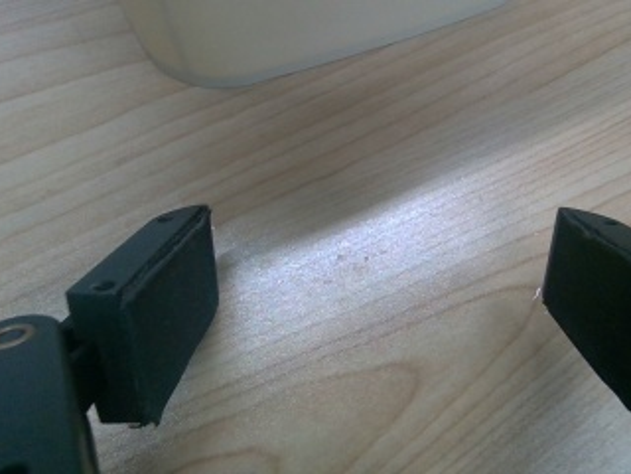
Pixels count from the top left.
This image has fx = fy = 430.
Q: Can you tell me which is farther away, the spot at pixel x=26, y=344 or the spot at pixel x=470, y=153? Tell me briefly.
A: Probably the spot at pixel x=470, y=153.
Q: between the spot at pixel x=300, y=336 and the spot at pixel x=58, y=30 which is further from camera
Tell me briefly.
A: The spot at pixel x=58, y=30 is farther.
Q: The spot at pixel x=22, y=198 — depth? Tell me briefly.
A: Roughly 11.5 centimeters from the viewpoint.
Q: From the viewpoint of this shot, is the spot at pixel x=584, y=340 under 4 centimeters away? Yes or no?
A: No
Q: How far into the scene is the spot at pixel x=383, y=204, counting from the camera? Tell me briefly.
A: It's 11.8 centimeters away.
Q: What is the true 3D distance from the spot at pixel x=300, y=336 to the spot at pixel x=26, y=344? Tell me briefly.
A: Roughly 5.6 centimeters.
